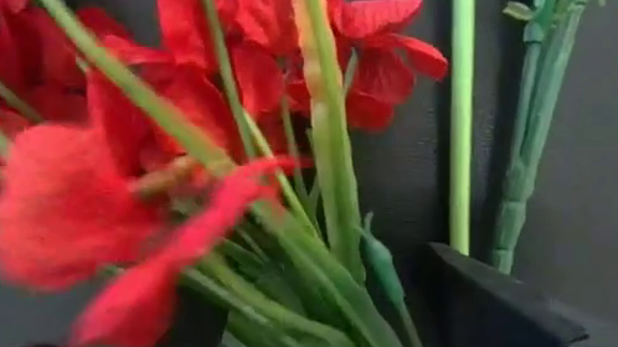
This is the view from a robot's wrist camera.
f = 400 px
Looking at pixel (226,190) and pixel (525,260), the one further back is pixel (525,260).
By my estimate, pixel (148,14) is 10.3 centimetres from the camera.
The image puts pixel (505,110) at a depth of 10.4 centimetres.
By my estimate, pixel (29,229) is 6.4 centimetres from the camera.
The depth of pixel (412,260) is 11.0 centimetres.
